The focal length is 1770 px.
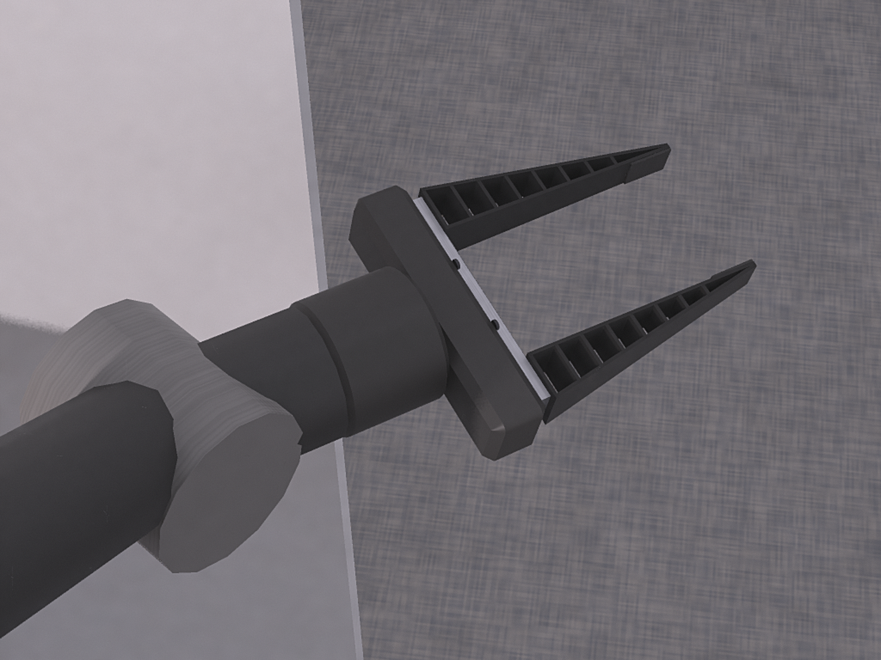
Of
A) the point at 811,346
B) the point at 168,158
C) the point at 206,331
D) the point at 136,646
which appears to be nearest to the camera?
the point at 168,158

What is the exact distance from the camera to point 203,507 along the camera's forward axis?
691mm

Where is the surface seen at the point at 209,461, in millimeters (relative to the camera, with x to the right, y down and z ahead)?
(-88, 50, 675)

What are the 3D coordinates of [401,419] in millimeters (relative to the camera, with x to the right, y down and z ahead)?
(-41, 95, 1875)

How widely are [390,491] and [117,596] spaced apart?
59.5 centimetres

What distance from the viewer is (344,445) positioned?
1.856 m

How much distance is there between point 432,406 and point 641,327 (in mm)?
1120

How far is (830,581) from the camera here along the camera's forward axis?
5.748 feet

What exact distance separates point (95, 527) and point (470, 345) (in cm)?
19.5

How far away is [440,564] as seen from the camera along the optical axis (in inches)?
69.62

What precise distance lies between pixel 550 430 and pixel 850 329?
358mm

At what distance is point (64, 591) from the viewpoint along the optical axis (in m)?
0.613

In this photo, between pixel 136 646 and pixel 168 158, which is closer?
pixel 168 158

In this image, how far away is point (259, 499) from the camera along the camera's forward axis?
0.724m

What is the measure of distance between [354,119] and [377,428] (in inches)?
17.91

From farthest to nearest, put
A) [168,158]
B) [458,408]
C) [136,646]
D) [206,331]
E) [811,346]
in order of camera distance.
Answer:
[811,346], [136,646], [206,331], [168,158], [458,408]

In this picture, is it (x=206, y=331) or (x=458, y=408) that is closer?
(x=458, y=408)

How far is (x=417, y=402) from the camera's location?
74.8 cm

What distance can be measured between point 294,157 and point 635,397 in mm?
1077

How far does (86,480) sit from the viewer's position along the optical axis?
0.620 m

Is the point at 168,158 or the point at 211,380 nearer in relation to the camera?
the point at 211,380

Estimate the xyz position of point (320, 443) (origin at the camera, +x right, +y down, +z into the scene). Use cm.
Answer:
(-5.0, 4.7, 73.4)

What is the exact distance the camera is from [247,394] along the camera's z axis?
696 millimetres
